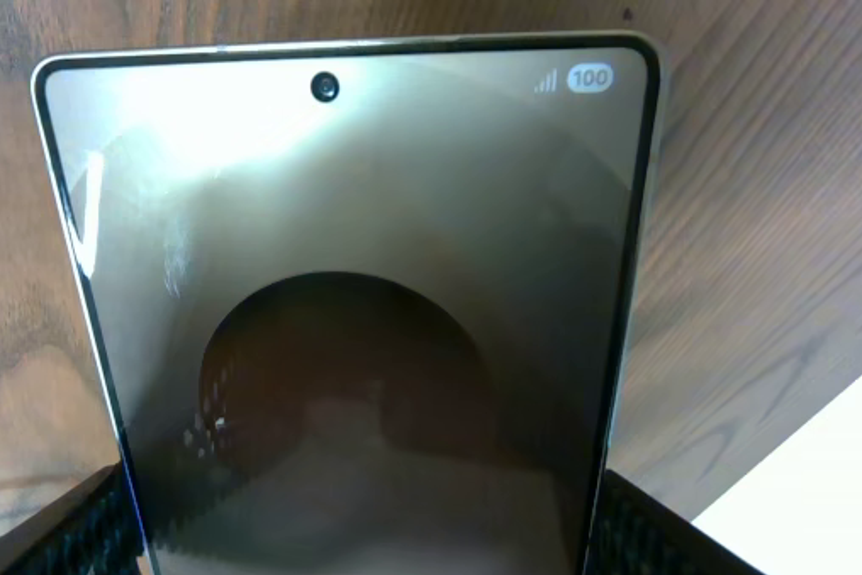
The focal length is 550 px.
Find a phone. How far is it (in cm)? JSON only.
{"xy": [350, 206], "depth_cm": 7.1}
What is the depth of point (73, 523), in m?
0.074
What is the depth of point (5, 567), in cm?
6.3
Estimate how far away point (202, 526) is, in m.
0.093
